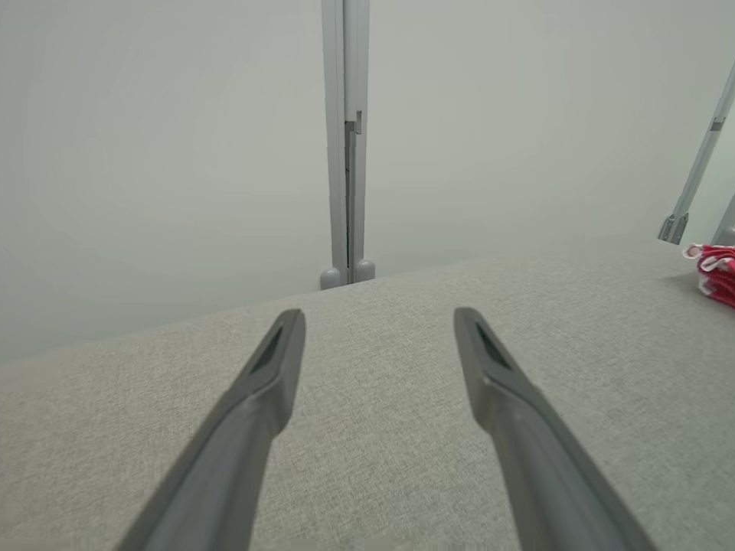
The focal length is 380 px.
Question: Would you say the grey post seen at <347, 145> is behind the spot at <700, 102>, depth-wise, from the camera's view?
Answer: no

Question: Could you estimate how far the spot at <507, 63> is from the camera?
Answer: 65.4cm

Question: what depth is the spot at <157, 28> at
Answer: 45.6cm

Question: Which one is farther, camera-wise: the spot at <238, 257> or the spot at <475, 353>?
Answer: the spot at <238, 257>

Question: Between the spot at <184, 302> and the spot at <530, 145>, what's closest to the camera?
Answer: the spot at <184, 302>

